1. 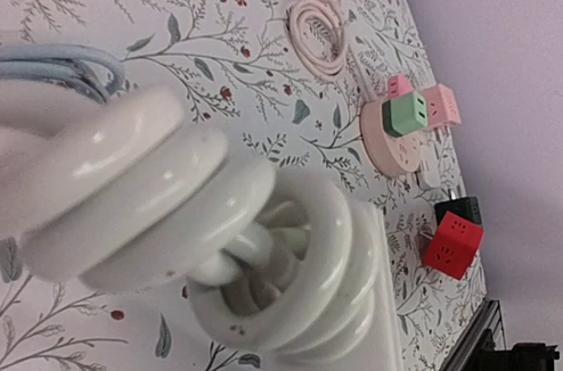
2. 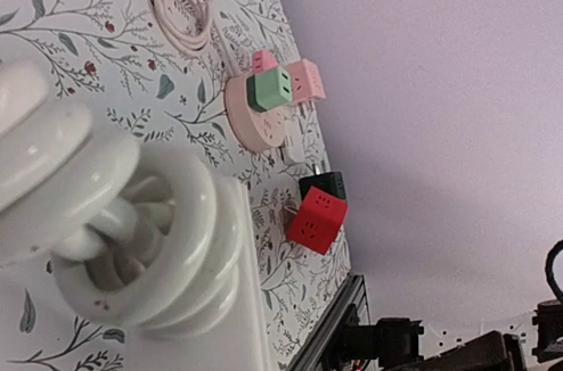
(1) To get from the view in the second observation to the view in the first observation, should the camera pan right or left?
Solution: left
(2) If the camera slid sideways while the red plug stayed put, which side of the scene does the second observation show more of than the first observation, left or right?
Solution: right
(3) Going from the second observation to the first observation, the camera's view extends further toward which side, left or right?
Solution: left
